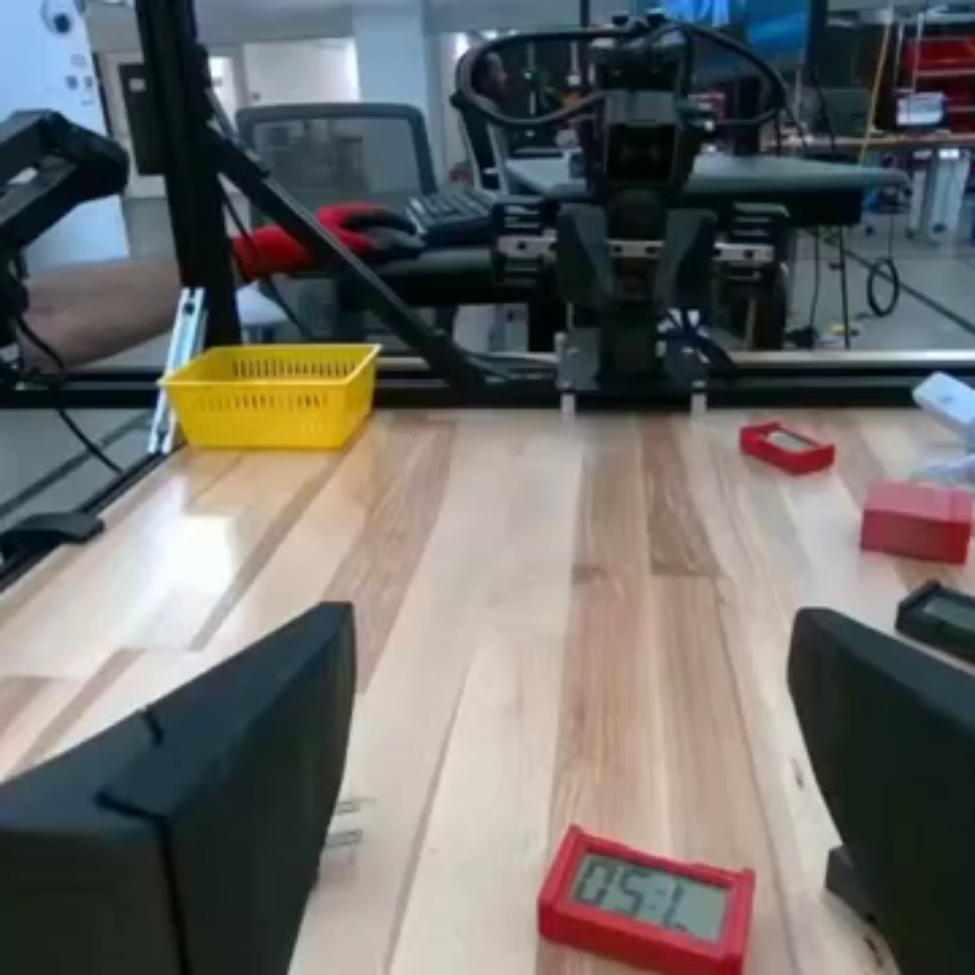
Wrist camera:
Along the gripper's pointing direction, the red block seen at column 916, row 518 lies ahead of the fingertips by 35.0 cm.
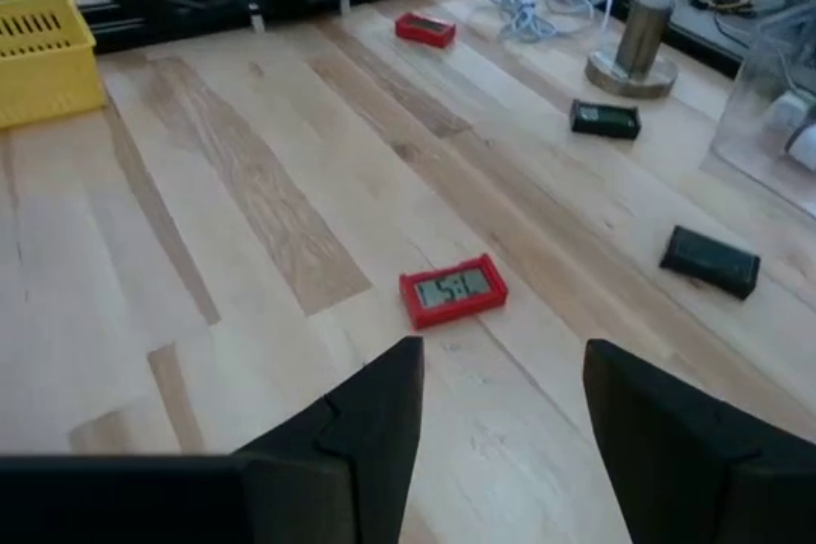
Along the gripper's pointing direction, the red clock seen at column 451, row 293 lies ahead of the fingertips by 18.5 cm.
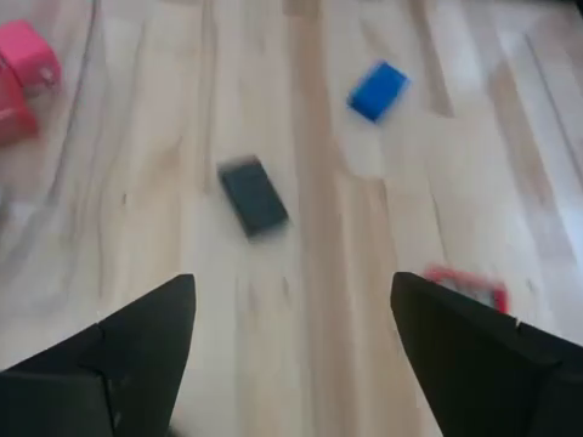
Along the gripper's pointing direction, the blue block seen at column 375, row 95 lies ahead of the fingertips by 29.7 cm.
